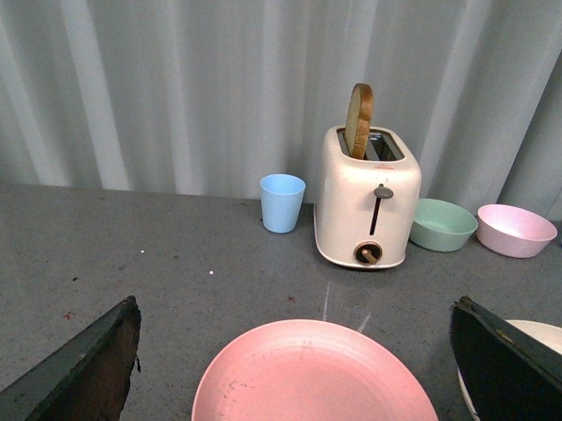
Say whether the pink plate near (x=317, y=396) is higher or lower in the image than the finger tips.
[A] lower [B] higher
A
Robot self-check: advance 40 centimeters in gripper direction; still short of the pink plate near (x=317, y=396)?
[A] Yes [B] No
B
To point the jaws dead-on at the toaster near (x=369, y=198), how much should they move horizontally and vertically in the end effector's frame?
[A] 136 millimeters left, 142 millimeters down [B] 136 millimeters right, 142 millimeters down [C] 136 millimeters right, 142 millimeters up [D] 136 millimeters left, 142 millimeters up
B
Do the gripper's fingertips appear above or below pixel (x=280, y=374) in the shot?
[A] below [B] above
B
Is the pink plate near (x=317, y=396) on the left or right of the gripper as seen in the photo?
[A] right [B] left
A
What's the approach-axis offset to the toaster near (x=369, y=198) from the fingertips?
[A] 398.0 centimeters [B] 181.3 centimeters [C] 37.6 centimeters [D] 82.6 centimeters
C
